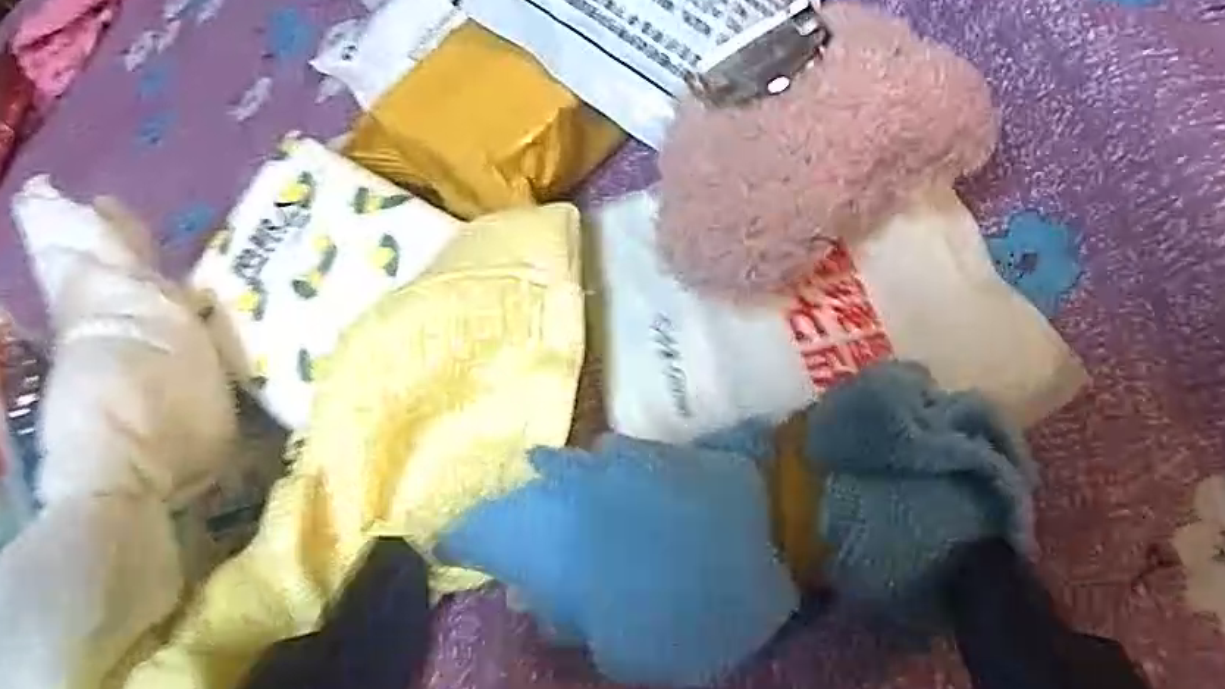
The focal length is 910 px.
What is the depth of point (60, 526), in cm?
12.3
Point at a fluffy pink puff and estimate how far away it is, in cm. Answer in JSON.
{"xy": [782, 178], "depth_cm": 13.8}
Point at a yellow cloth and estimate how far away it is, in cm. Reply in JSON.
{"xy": [431, 397], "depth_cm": 15.1}
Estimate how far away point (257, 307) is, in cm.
18.3
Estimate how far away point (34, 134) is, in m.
0.427
